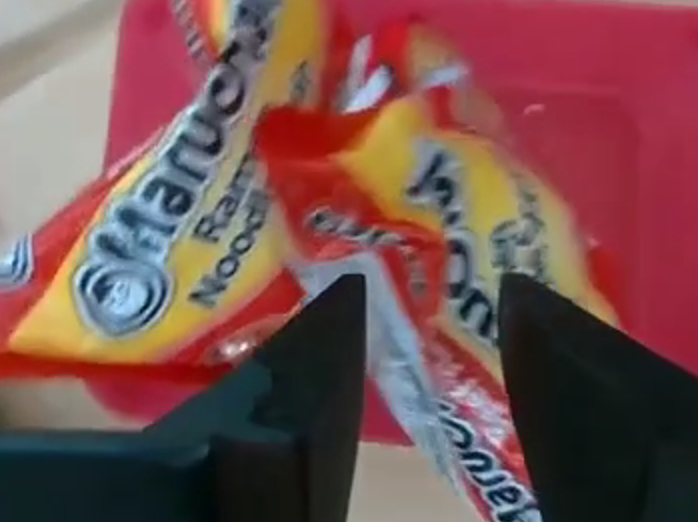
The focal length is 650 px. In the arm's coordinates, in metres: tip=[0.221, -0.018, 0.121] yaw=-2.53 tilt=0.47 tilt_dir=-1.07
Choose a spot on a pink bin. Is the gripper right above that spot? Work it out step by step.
Pink bin: at (685, 159)
Spot straight below the gripper: (416, 293)
Error right in the picture ≈ 0.103 m
Error up in the picture ≈ 0.041 m
Picture right, in the arm's axes = (cos(yaw), sin(yaw)) = (cos(-2.53), sin(-2.53)) = (-0.819, -0.574)
Picture up, in the arm's axes = (-sin(yaw), cos(yaw)) = (0.574, -0.819)
Move = error right × picture right + error up × picture up = 0.103 × (-0.819, -0.574) + 0.041 × (0.574, -0.819) = (-0.061, -0.093) m
Target = tip + move = (0.221, -0.018) + (-0.061, -0.093) = (0.160, -0.111) m
Length of the move = √((-0.061)² + (-0.093)²) = 0.111 m
Lined up (within 0.02 m)? 0.111 ≥ 0.02, so no
